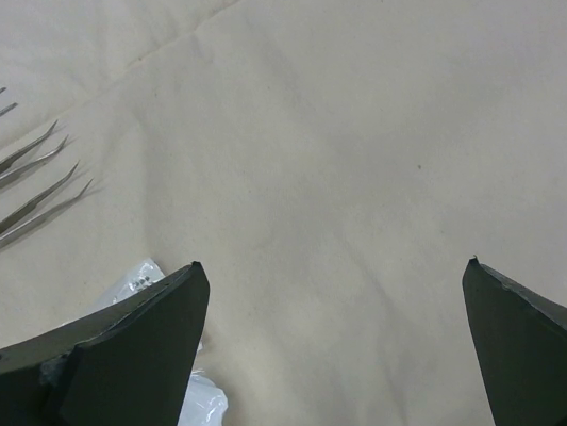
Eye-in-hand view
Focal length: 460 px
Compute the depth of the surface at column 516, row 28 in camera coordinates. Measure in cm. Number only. 29.9
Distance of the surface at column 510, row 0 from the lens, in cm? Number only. 30.4
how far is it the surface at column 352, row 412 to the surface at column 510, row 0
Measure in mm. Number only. 290
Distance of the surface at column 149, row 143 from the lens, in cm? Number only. 28.8
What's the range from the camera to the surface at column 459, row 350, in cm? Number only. 25.5
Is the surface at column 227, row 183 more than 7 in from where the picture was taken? yes
